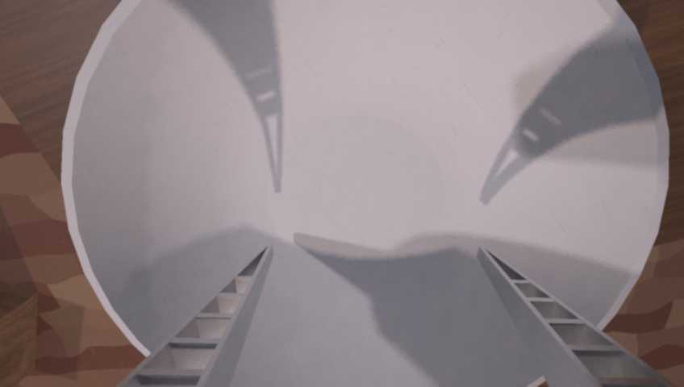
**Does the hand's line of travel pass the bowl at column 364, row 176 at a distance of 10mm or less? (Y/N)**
N.

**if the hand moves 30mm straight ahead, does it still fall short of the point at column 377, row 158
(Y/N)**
N.

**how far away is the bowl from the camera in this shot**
133mm.

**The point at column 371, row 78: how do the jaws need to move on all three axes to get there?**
Left 3mm; up 66mm; forward 15mm.

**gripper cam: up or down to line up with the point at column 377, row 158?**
Up.

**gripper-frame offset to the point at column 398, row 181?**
Right 10mm; up 25mm; forward 16mm.

